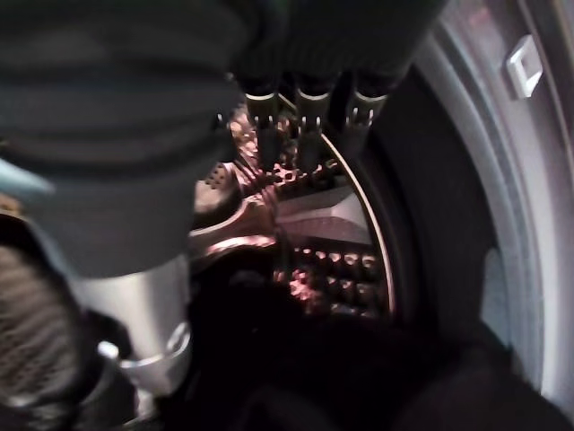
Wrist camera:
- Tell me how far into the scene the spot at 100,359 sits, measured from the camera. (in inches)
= 6.9
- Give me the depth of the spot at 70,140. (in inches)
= 2.1
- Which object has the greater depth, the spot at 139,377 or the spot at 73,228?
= spot at 139,377
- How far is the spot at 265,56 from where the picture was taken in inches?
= 2.7
